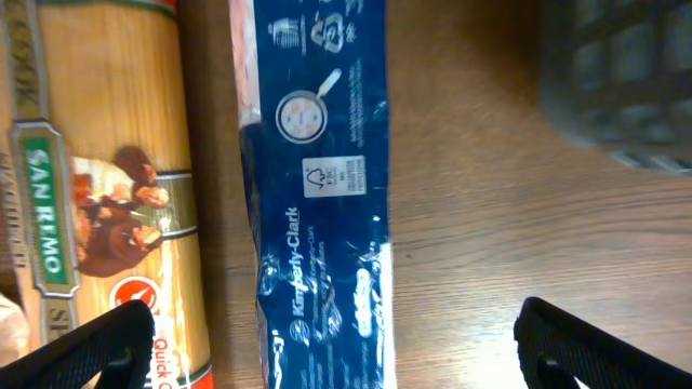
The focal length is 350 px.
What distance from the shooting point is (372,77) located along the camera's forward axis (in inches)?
4.78

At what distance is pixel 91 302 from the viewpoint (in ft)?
0.51

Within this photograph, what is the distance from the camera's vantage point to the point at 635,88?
13.5 cm

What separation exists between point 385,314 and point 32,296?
0.535 ft

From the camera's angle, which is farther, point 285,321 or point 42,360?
point 285,321

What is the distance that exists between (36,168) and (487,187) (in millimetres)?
227

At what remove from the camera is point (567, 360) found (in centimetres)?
7.5

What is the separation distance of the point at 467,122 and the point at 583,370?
0.513ft

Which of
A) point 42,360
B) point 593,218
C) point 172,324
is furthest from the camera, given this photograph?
point 593,218

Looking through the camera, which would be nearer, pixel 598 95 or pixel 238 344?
pixel 598 95

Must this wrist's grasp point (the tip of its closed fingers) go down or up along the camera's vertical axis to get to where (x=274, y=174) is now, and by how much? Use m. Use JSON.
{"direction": "up", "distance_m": 0.041}

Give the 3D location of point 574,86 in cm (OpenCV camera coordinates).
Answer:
(11.1, -5.3, 17.0)

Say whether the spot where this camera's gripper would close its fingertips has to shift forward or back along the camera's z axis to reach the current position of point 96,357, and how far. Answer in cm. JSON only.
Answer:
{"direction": "back", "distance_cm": 2.5}

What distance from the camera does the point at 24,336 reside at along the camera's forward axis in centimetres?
17.6

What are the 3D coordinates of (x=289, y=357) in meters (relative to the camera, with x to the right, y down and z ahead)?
(-0.021, 0.060, 0.129)

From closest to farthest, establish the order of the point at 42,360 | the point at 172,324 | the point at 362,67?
the point at 42,360 → the point at 362,67 → the point at 172,324

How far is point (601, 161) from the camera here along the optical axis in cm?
21.8

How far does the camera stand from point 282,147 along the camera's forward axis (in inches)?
4.73

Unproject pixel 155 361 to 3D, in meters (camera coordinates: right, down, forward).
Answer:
(-0.091, 0.079, 0.165)

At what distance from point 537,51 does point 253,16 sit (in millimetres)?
170

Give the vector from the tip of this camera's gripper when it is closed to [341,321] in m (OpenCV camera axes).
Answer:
(-0.001, 0.012, 0.033)

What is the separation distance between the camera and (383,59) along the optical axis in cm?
12.2

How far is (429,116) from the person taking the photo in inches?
7.89

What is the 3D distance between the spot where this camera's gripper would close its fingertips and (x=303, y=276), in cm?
3.4

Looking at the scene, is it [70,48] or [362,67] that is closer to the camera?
[362,67]

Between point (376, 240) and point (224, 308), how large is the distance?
4.61 inches

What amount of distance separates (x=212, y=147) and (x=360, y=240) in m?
0.11
